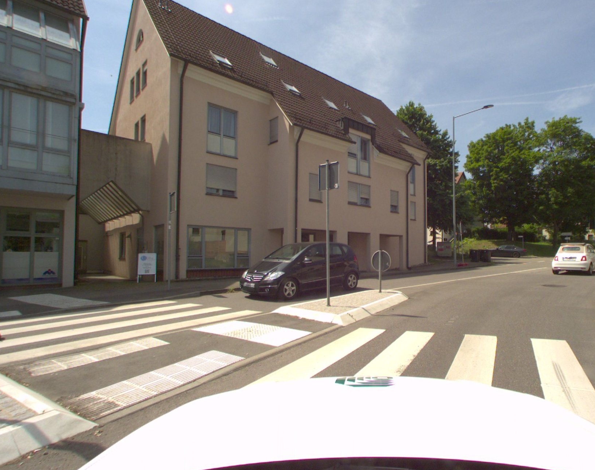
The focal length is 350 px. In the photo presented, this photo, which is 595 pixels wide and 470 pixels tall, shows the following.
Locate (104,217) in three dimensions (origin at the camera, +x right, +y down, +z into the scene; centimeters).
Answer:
(-1054, -95, 2228)

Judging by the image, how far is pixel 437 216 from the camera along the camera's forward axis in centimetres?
3186

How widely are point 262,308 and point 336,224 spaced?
10.7 meters

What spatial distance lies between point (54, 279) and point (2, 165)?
3.95 meters

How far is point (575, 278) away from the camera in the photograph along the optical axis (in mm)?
12802

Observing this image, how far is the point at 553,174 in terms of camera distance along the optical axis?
124 feet

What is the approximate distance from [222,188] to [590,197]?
4362 centimetres

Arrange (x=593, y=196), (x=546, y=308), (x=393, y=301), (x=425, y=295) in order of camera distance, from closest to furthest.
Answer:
(x=546, y=308), (x=393, y=301), (x=425, y=295), (x=593, y=196)

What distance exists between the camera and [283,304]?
895cm

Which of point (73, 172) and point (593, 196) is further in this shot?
point (593, 196)

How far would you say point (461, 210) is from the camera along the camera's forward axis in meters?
27.3

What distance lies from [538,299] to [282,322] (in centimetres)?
670

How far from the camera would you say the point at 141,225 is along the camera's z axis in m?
18.2

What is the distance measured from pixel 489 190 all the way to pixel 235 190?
3774 centimetres

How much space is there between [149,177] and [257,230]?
5202 millimetres

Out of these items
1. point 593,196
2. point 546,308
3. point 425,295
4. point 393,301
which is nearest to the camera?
point 546,308

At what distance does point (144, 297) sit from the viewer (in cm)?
1057

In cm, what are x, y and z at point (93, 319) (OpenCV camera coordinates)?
(-397, 168, 791)

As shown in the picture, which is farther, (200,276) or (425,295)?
(200,276)

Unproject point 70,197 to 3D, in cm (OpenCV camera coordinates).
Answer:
(-716, -120, 1304)

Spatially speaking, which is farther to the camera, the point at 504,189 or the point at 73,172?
the point at 504,189

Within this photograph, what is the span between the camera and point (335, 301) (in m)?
8.20

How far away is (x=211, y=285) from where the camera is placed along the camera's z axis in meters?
12.9
